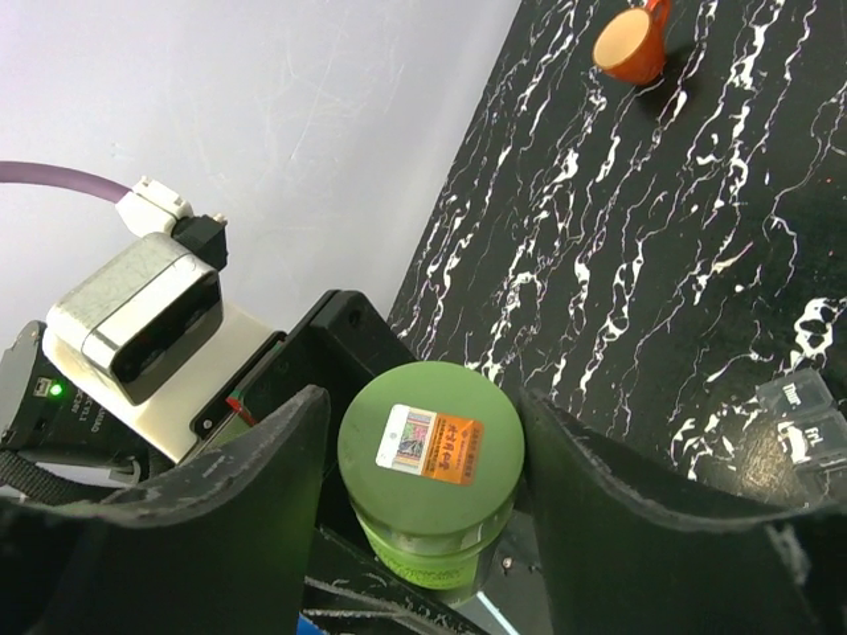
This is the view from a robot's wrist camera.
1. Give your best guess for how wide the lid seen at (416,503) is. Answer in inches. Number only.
1.9
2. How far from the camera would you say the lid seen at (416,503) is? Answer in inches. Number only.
5.1
